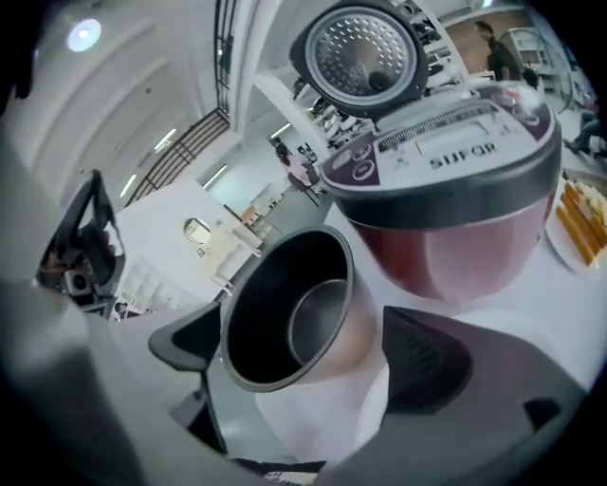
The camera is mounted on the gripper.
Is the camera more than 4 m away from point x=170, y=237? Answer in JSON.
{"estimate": false}
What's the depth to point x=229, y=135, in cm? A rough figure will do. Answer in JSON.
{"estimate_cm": 347}
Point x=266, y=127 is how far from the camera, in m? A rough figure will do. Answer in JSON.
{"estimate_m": 4.76}
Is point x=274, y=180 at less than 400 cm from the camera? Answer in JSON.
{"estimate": false}
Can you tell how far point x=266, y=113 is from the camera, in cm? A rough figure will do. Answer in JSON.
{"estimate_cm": 361}
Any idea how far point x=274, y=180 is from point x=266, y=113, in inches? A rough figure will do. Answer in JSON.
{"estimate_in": 97}
